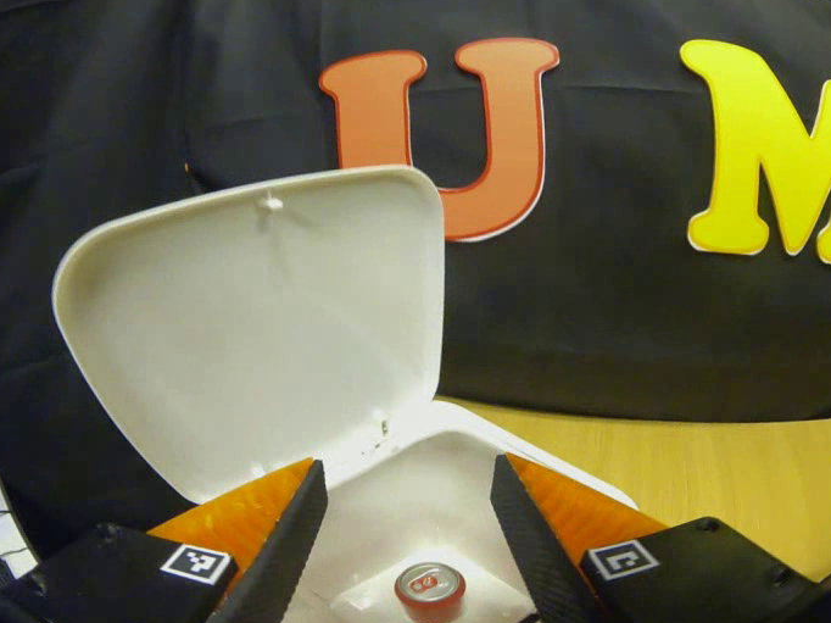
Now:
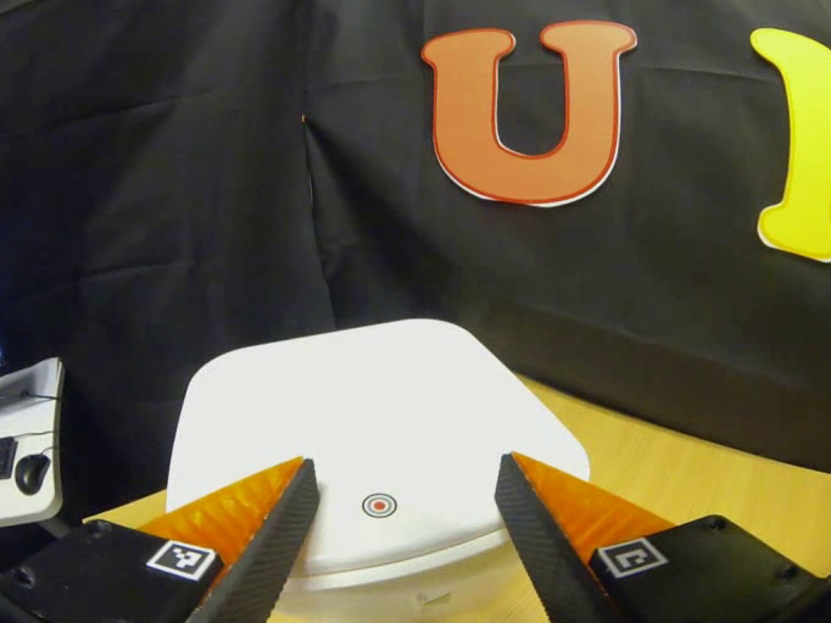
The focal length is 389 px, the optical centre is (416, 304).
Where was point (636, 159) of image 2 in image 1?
[564, 183]
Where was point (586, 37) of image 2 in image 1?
[506, 56]
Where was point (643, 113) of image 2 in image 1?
[568, 137]
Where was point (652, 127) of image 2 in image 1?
[577, 150]
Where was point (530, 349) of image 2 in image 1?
[475, 378]
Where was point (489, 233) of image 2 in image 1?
hidden
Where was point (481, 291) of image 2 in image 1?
hidden
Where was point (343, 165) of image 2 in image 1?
hidden
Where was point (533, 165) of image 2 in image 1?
[454, 199]
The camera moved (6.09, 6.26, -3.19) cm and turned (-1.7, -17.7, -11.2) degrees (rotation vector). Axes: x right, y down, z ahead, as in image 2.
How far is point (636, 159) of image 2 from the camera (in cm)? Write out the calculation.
Match in image 1: (564, 183)
Lens distortion: too large to triangulate
Depth ≈ 34.6 cm
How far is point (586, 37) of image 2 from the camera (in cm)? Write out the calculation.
Match in image 1: (506, 56)
Lens distortion: too large to triangulate
Depth ≈ 32.2 cm
